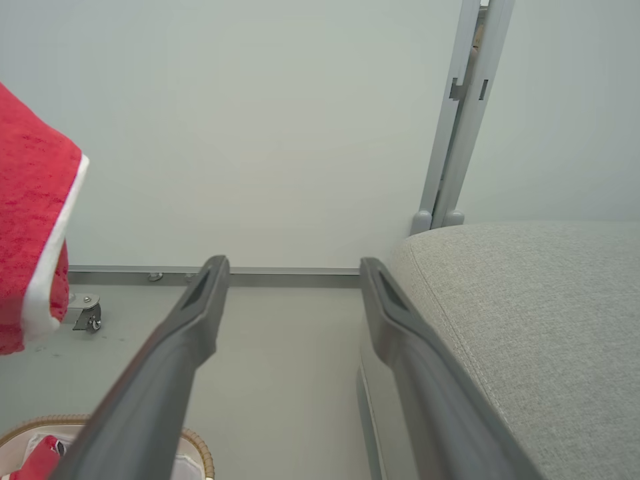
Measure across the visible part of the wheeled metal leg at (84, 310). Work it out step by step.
Actual size ≈ 7.7 cm
Edge pixels: (81, 329), (88, 294)
Size in pixels = √((88 - 81)² + (329 - 294)²) = 36 px
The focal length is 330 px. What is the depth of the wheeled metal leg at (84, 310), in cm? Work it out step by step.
Depth = focal length × actual size / size in pixels = 330 × 7.7 / 36 = 70.6 cm
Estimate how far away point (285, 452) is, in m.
0.517
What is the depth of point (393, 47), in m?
0.557
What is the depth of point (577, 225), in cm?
41.2
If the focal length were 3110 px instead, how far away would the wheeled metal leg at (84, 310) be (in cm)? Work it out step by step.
Depth = focal length × actual size / size in pixels = 3110 × 7.7 / 36 = 665.2 cm
